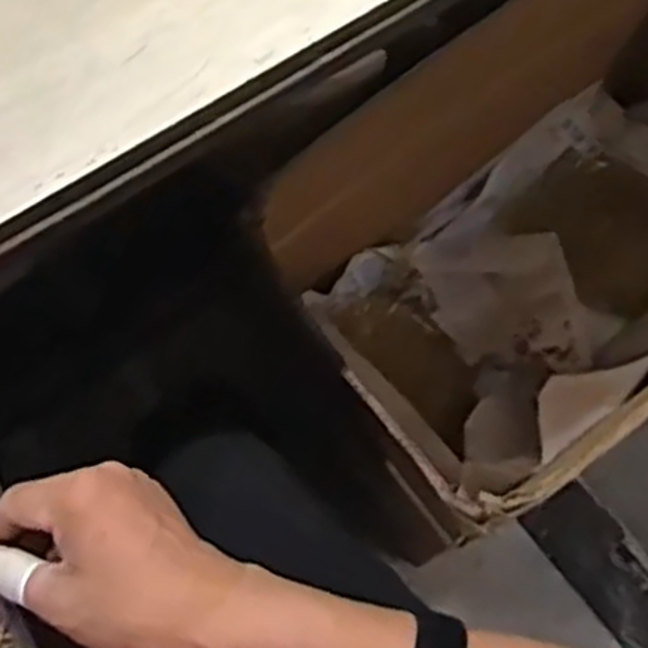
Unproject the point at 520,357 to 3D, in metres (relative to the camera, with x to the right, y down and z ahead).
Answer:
(0.223, 0.033, 1.108)

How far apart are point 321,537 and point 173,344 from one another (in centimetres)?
47.4

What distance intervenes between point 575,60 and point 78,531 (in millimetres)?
834

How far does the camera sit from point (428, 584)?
3.762 feet

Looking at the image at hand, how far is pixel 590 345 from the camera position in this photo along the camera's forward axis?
111.4 centimetres

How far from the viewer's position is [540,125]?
1177 mm

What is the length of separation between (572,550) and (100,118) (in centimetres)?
88.0

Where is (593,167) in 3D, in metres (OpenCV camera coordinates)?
(0.356, -0.213, 1.258)

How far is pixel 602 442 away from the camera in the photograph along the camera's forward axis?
71.3 cm

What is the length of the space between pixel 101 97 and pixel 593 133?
92.4 cm

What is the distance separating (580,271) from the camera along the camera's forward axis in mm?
1159

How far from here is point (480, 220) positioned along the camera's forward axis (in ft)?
3.95

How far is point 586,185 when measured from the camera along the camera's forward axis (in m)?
1.26

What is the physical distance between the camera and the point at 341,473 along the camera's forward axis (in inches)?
41.87

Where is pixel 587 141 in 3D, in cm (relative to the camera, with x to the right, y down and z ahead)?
(35.1, -24.8, 126.4)

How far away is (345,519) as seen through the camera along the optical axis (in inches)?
41.77
